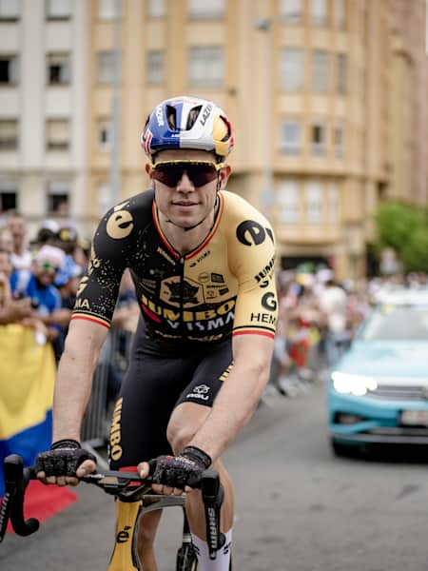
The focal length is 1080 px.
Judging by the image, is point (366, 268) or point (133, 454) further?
point (366, 268)

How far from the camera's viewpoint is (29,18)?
50.6m

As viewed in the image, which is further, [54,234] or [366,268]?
[366,268]

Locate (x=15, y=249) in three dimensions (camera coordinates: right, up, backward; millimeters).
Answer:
(-1891, 340, -10289)

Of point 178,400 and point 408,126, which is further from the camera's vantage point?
point 408,126

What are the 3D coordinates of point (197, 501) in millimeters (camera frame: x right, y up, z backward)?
(-62, -799, -4000)

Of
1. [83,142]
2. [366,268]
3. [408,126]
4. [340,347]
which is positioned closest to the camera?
[340,347]

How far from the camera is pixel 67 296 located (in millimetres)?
10078

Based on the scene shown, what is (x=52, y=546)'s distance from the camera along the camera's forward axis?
6.44 m

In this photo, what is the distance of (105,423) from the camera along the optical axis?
33.8 ft

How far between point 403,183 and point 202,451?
7263cm

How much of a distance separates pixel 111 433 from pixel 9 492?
1196mm

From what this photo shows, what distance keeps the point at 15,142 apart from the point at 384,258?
65.2ft

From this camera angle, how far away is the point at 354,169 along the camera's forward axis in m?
57.6

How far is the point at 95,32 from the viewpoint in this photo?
51406 mm

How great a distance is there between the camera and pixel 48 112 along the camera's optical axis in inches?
2031

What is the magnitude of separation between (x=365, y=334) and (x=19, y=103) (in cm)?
4292

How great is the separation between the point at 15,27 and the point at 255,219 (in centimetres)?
4879

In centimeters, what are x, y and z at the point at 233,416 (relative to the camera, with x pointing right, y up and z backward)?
(7, -44, -367)

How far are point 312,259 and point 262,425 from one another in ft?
140

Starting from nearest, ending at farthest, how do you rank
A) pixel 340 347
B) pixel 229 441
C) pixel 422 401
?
pixel 229 441, pixel 422 401, pixel 340 347

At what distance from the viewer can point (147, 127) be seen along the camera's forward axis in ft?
12.7

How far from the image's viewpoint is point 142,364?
455 cm
